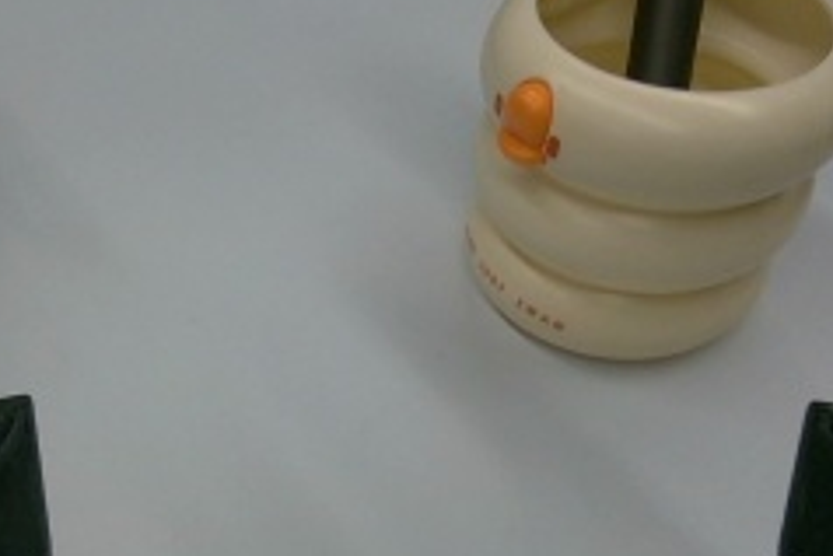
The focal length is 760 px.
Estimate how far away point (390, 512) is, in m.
0.230
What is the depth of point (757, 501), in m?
0.225
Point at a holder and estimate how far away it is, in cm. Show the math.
Pixel: (659, 183)
Edge pixels: (477, 141), (819, 171)
Size in the image = sqrt((819 - 477)**2 + (171 - 141)**2) = 343 px
Actual size ~ 9.3 cm
Distance from the camera = focal length * actual size / size in the image = 760 * 9.3 / 343 = 20.6 cm
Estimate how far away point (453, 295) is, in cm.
27.9
